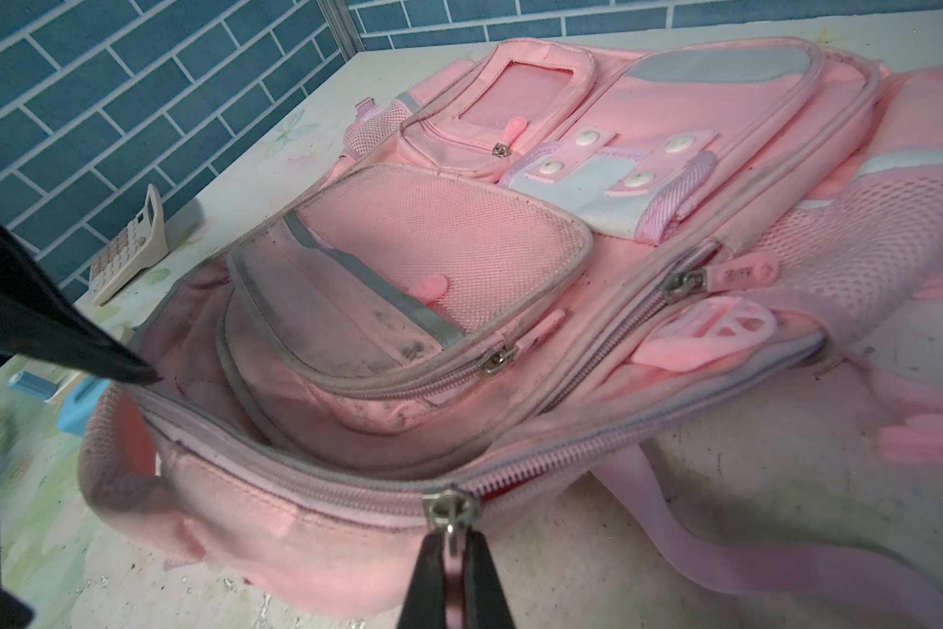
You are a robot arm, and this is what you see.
To line up sideways with the bag at column 558, row 257, should the gripper move to the left or to the right?
right
Is the straight-line distance from the robot's fingertips to the pink strap at column 845, row 575 more than 370 millimetres?
nope
Which way in the image, up or down, should the robot move the pink strap at column 845, row 575 to put it at the bag at column 558, row 257?
up
